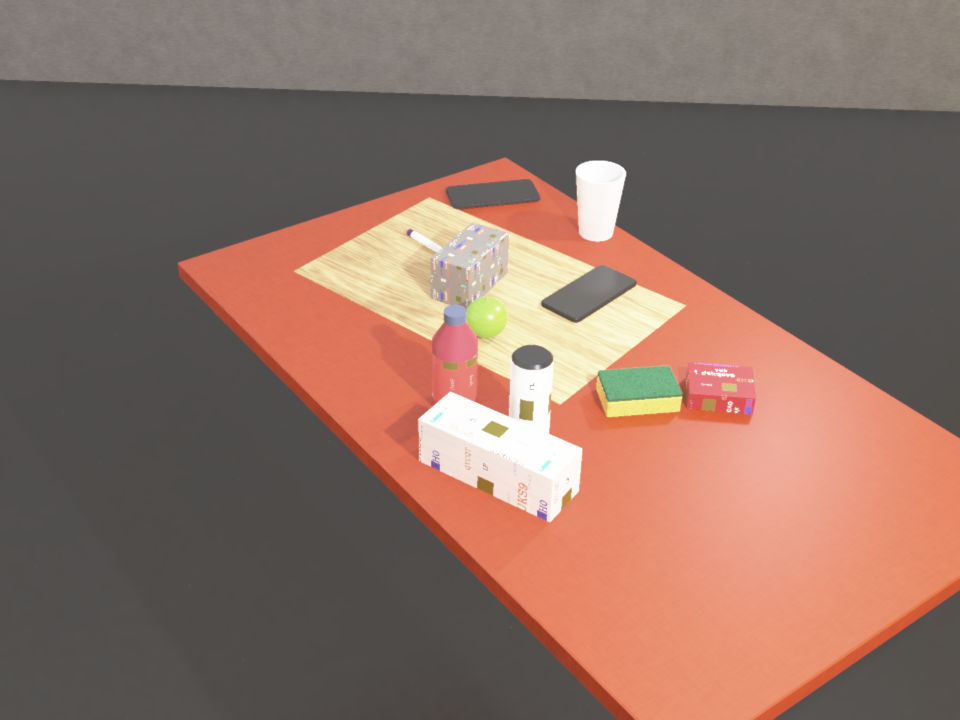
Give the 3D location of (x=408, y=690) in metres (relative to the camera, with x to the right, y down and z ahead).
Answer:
(-0.140, 0.648, 2.406)

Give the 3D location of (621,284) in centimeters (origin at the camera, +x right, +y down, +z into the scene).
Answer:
(22.0, -11.7, 190.5)

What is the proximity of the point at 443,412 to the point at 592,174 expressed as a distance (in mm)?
654

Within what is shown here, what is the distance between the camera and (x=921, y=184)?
417.1cm

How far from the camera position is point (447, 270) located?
183.1 centimetres

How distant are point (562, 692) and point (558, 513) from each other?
1.026 meters

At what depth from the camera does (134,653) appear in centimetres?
247.0

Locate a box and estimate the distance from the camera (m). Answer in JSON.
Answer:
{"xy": [469, 265], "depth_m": 1.818}

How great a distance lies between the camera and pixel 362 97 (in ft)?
15.337

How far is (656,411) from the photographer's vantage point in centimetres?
165.4

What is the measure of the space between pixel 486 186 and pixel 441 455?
0.755 meters

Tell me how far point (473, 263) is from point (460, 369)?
27.2 centimetres

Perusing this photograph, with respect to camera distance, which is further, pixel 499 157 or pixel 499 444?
pixel 499 157

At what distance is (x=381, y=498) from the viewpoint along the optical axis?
9.363ft

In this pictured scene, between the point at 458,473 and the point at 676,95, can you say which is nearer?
the point at 458,473

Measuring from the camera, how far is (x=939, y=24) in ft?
14.651

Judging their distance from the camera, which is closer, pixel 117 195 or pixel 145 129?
pixel 117 195

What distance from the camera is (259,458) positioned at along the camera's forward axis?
116.62 inches
